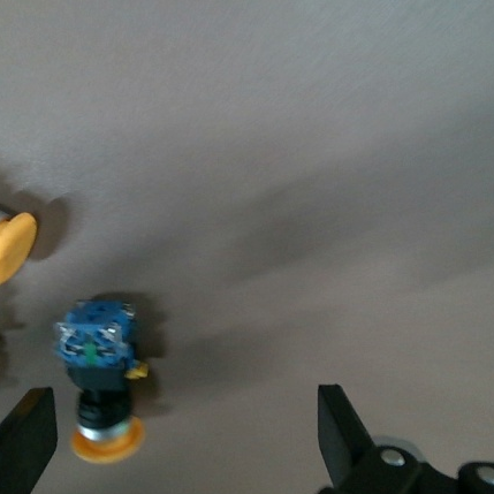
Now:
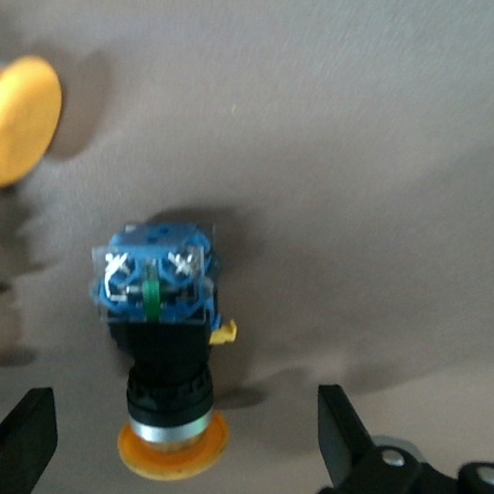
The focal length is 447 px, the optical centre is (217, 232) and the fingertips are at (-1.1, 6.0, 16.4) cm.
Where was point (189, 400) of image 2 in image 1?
[115, 412]
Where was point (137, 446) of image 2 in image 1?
[83, 443]
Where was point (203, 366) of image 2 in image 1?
[124, 391]
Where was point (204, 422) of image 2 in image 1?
[126, 425]
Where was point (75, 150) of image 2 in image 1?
[44, 255]
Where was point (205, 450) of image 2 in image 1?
[128, 443]
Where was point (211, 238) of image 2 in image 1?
[132, 311]
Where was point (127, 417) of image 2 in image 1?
[77, 424]
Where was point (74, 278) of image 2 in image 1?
[45, 332]
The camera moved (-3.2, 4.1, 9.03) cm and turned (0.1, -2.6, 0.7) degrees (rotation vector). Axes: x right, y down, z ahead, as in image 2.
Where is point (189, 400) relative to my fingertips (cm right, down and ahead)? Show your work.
In image 1: (115, 412)
Lens distortion: small
With the camera's turn undone = (115, 412) rotated by (-0.1, 2.6, -0.7) degrees = (138, 412)
Parallax in x = 138 - 189 = -51 px
Pixels from centre = 138 - 217 = -79 px
Depth = (focal length · move right - pixels from centre · move ahead) / parallax = (447 · (-3.2) - (-79) · 9.03) / (-51) = (-1430.4 - (-713.37)) / (-51) = -717.03 / (-51) = 14.1 cm
Right of the camera = (x - centre x) · depth / focal length = (189 - 217) · 14.1 / 447 = -0.9 cm
Down from the camera = (y - centre y) · depth / focal length = (400 - 232) · 14.1 / 447 = 5.3 cm
From the fingertips = (right, down, depth) - fingertips = (-0.9, 5.3, 14.1) - (-1.1, 6.0, 16.4) = (0.2, -0.7, -2.3) cm
Between the fingers? yes
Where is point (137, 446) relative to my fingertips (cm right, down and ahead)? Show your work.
In image 1: (83, 443)
Lens distortion: small
With the camera's turn undone = (83, 443) rotated by (-0.1, 2.6, -0.7) degrees = (107, 443)
Parallax in x = 107 - 137 = -30 px
Pixels from centre = 107 - 217 = -110 px
Depth = (focal length · move right - pixels from centre · move ahead) / parallax = (447 · (-3.2) - (-110) · 9.03) / (-30) = (-1430.4 - (-993.3)) / (-30) = -437.1 / (-30) = 14.6 cm
Right of the camera = (x - centre x) · depth / focal length = (137 - 217) · 14.6 / 447 = -2.6 cm
Down from the camera = (y - centre y) · depth / focal length = (446 - 232) · 14.6 / 447 = 7.0 cm
From the fingertips = (right, down, depth) - fingertips = (-2.6, 7.0, 14.6) - (-1.1, 6.0, 16.4) = (-1.5, 1.0, -1.8) cm
Between the fingers? yes
